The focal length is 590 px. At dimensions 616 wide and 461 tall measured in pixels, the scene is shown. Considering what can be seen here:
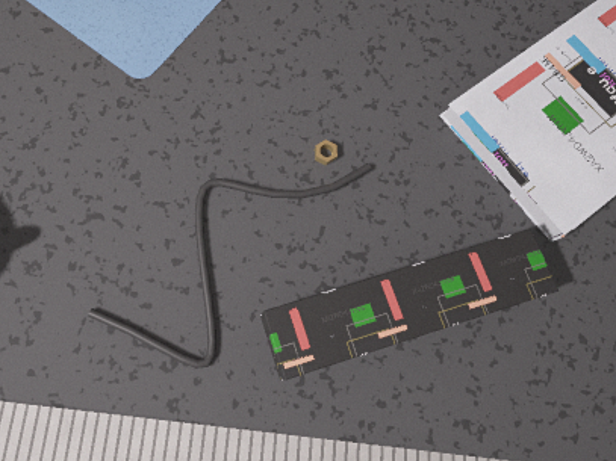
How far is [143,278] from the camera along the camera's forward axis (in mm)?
425

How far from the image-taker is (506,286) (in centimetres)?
42.4

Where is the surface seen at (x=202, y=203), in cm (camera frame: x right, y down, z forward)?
(-7.9, -2.0, 43.8)

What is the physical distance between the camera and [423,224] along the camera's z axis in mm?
465

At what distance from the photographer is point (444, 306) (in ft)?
1.36

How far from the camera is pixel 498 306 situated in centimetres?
42.0

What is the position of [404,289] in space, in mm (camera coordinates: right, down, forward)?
(64, 39, 413)

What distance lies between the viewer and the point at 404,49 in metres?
0.50

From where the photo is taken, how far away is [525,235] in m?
0.43

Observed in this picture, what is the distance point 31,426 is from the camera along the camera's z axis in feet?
3.64

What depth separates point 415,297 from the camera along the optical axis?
41.3 centimetres

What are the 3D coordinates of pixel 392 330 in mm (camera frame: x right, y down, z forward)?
(55, 65, 406)
